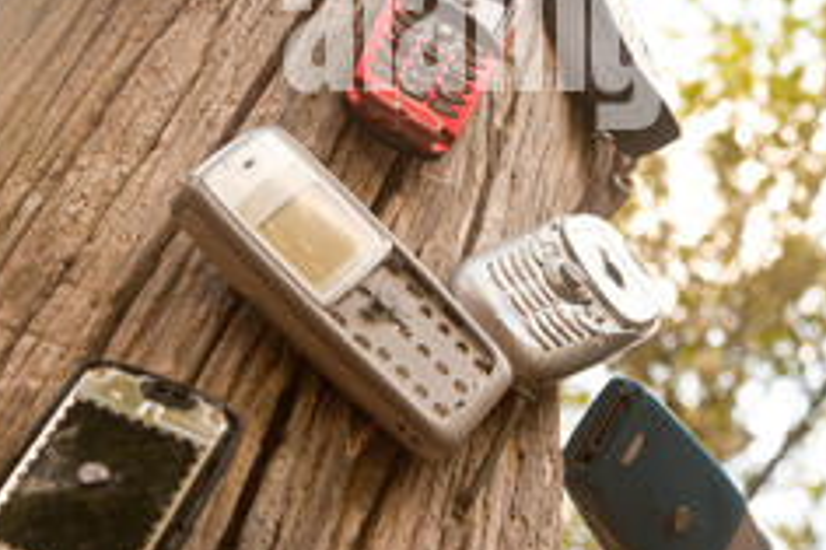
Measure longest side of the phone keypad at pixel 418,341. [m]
0.052 metres
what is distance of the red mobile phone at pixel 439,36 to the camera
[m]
0.569 metres
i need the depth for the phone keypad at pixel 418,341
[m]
0.484 metres
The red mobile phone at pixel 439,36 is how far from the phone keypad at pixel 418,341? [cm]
13.2 centimetres
